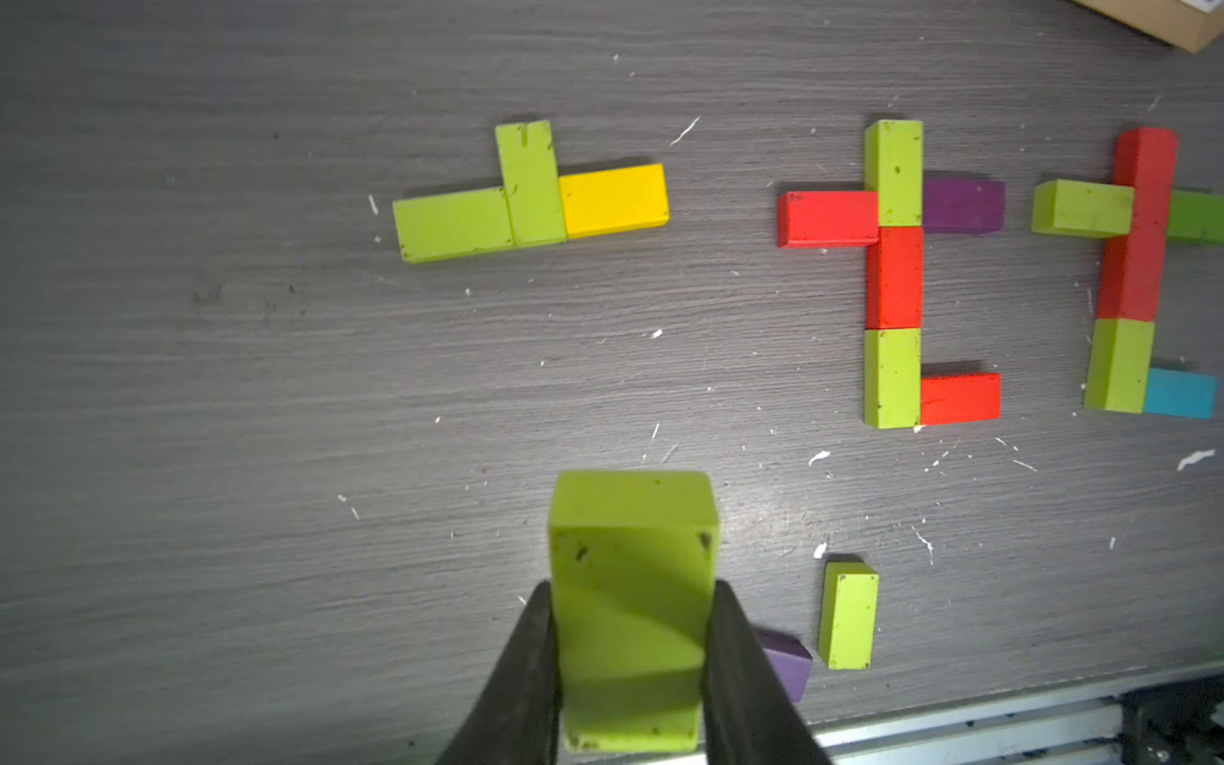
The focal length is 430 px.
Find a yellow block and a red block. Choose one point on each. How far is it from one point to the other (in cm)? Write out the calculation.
Yellow block: pixel (609, 200), depth ≈ 24.4 cm
Red block: pixel (822, 218), depth ≈ 25.6 cm
Offset in the image plane ≈ 12.7 cm
Depth offset = 25.6 − 24.4 = 1.2 cm
Distance = √(offset in the image plane² + depth offset²) = √(12.7² + 1.2²) = 12.8 cm
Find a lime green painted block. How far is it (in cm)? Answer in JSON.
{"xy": [894, 136], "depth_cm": 25.7}
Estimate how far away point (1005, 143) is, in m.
0.28
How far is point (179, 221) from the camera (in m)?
0.23
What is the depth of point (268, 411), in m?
0.24
